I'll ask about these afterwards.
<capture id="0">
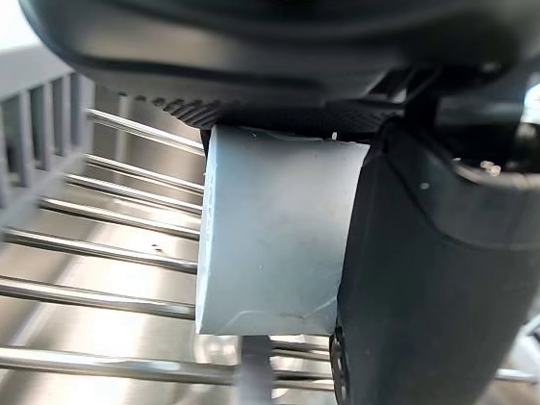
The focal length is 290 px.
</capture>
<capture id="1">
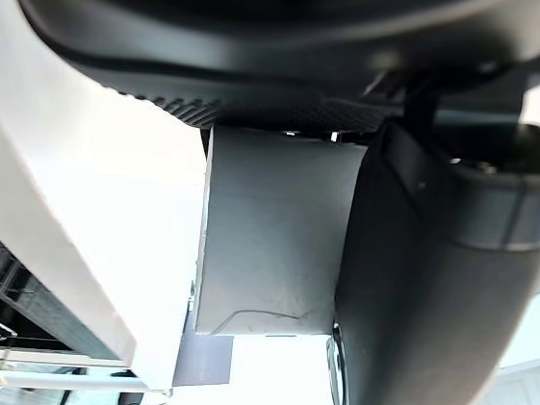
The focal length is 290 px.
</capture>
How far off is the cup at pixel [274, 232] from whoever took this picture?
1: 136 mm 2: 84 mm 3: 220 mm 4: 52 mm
2
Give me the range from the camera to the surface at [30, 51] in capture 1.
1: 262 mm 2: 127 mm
2
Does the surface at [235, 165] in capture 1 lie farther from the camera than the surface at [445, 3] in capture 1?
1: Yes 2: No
1
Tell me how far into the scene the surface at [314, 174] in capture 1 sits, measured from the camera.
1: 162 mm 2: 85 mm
2
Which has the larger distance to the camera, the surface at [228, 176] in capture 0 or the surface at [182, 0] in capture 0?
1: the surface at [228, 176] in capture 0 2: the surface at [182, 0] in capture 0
1
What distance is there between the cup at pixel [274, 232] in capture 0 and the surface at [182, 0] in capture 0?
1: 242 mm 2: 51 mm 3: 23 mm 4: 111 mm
2
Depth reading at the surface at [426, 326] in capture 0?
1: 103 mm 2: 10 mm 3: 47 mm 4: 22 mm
3
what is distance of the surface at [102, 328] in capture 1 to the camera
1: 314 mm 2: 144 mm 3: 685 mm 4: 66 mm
1
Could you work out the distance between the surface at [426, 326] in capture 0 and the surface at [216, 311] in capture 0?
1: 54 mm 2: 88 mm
1
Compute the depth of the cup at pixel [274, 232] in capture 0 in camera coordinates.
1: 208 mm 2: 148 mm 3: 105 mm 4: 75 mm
4
